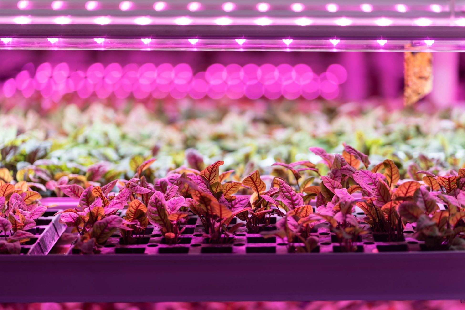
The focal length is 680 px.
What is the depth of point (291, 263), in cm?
77.9
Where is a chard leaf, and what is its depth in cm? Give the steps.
Location: (105, 228)
Opposite edges: (91, 237), (119, 217)
Size in the image = √((119 - 91)² + (237 - 217)²) = 34 px
Actual size ≈ 4.1 cm
Distance = focal length × actual size / size in the image = 680 × 4.1 / 34 = 82.0 cm
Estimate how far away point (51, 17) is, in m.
0.91
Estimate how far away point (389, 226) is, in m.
0.84
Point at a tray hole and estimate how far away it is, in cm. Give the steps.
Location: (337, 240)
Opposite edges: (331, 238), (361, 239)
Size in the image = √((361 - 331)² + (239 - 238)²) = 30 px
Actual size ≈ 3.8 cm
Distance = focal length × actual size / size in the image = 680 × 3.8 / 30 = 86.1 cm
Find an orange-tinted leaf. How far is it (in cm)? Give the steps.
Location: (391, 172)
Opposite edges: (388, 159), (394, 185)
Size in the image = √((394 - 388)² + (185 - 159)²) = 27 px
Actual size ≈ 3.4 cm
Distance = focal length × actual size / size in the image = 680 × 3.4 / 27 = 85.6 cm
